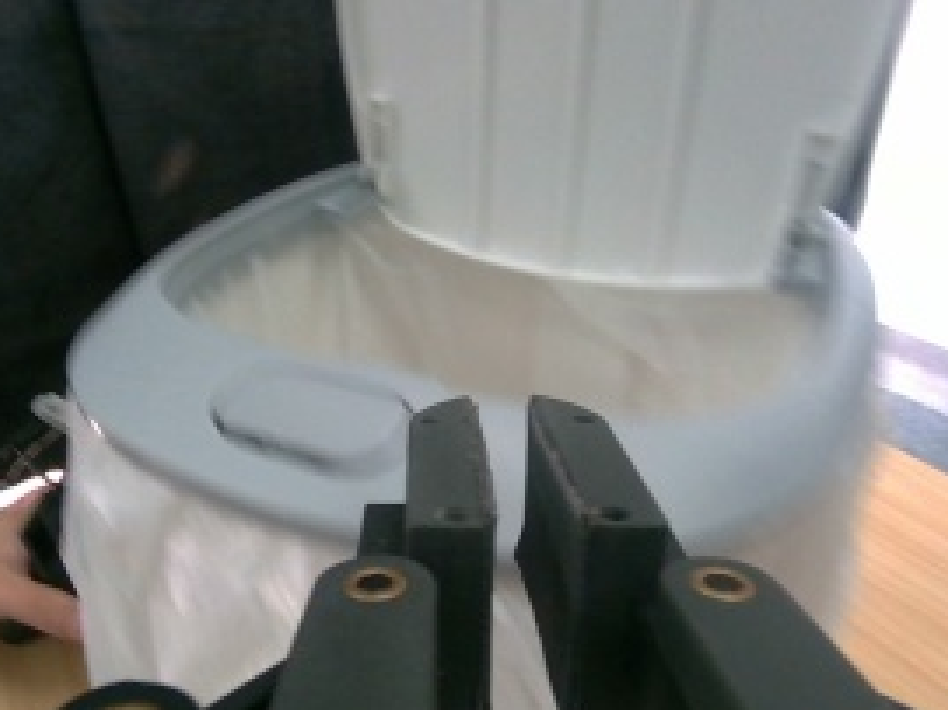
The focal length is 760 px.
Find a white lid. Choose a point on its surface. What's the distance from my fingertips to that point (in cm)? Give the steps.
Where the fingertips would meet: pixel (496, 463), depth ≈ 11.2 cm
White lid: pixel (603, 141), depth ≈ 24.0 cm
Forward = object depth − fingertip depth = 24.0 − 11.2 = 12.8 cm
Right of the fingertips ≈ 4.4 cm
Down from the fingertips ≈ -9.4 cm
Distance = √(forward² + right² + down²) = √(12.8² + 4.4² + (-9.4)²) = 16.5 cm
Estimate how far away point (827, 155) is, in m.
0.211
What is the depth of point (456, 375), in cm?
32.4
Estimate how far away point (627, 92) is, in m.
0.230
